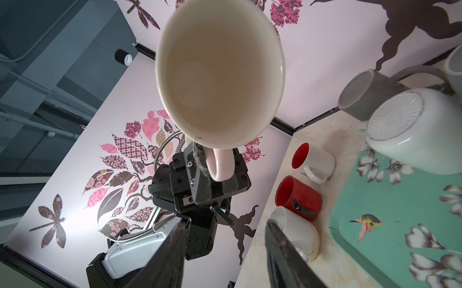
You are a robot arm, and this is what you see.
With respect to the mug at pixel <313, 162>, the handle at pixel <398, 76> is positioned to the right in the frame.
The way the mug must go, vertically in the frame, to land at the handle is up.
To avoid the green flowered tray at pixel <401, 204>, the gripper should sidestep left.
The vertical direction in the picture that takes the handle to the green flowered tray at pixel <401, 204> is down.
Along the camera's depth axis, the green flowered tray at pixel <401, 204> relative to the mug is closer.
